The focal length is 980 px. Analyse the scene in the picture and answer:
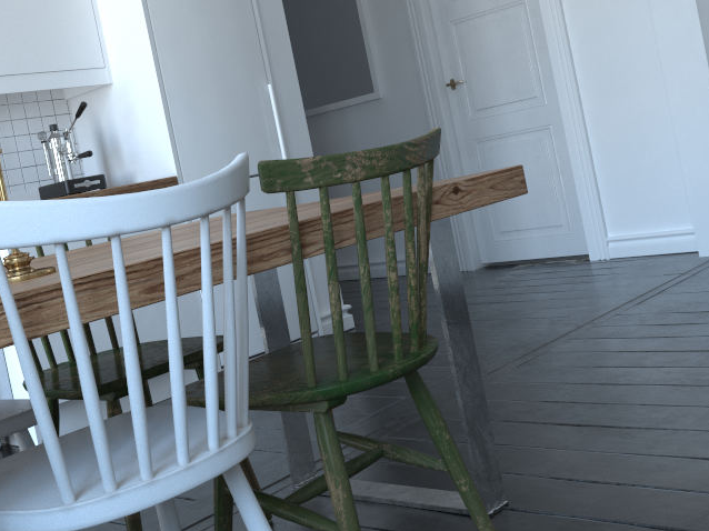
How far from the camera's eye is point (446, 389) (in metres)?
3.23

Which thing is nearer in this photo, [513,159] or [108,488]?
[108,488]

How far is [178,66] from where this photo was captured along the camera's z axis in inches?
160

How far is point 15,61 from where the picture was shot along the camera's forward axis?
389 centimetres

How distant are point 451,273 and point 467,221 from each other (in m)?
3.84

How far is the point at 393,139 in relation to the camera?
6.16 metres

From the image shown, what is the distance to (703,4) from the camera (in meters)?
4.52

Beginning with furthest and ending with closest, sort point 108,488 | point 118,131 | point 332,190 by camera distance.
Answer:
point 332,190
point 118,131
point 108,488

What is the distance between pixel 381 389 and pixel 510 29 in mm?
2796

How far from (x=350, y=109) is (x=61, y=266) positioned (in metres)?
5.26

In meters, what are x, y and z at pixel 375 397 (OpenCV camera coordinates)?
(0.07, 0.44, 3.35)

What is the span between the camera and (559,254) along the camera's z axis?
5.58 metres

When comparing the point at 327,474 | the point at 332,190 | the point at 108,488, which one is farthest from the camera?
the point at 332,190

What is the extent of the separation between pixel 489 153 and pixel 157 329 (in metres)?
2.58

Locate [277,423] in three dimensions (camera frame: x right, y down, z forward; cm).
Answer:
(-25, 51, 326)

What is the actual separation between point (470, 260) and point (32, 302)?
15.7 ft

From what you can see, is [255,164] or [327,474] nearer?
[327,474]

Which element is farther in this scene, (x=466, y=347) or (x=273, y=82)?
(x=273, y=82)

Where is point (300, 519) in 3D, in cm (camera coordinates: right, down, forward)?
(-9, 43, 173)

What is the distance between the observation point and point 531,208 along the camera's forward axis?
5636 mm

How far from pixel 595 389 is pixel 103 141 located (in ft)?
8.20

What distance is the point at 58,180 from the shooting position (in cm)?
411

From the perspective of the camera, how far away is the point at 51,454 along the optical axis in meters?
1.26
